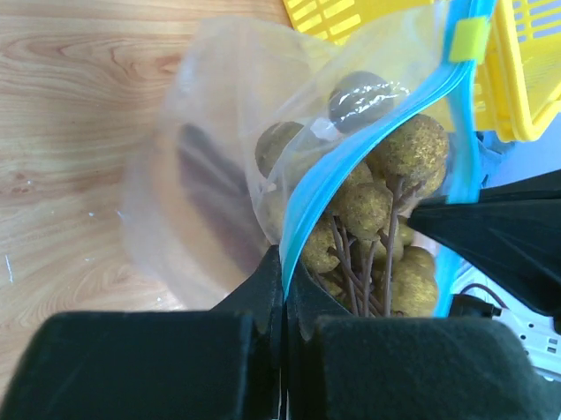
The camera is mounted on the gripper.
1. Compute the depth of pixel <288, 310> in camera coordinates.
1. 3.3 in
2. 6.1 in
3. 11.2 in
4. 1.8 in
1.
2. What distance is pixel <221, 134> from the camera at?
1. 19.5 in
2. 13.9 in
2.
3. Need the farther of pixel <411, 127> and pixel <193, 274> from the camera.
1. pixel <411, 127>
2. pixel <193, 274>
2.
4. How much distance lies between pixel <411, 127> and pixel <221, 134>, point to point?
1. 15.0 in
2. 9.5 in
2.
